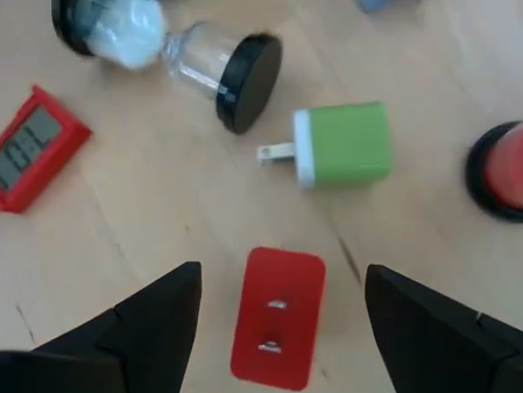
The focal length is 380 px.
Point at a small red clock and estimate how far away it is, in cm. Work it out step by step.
Position in the image: (12, 173)
Endpoints: (2, 133), (52, 177)
Size in pixels = √((52 − 2)² + (177 − 133)²) = 67 px
True size ≈ 3.5 cm
Depth = focal length × true size ÷ size in pixels = 380 × 3.5 ÷ 67 = 19.9 cm
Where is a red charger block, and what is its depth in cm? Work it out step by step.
Position in the image: (285, 274)
Endpoints: (267, 383), (289, 252)
Size in pixels = √((289 − 267)² + (383 − 252)²) = 133 px
True size ≈ 4.5 cm
Depth = focal length × true size ÷ size in pixels = 380 × 4.5 ÷ 133 = 12.9 cm
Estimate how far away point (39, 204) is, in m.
0.206
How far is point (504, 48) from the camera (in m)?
0.180
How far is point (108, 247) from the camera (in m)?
0.198
